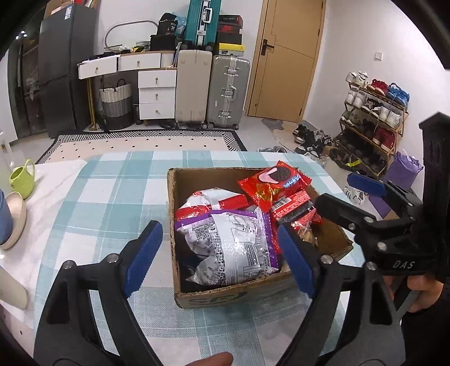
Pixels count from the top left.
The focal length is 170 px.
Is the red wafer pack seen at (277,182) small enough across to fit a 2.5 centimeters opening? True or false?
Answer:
False.
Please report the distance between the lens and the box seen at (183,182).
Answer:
About 26.4 centimeters.
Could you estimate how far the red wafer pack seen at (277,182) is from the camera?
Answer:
About 23.4 centimeters.
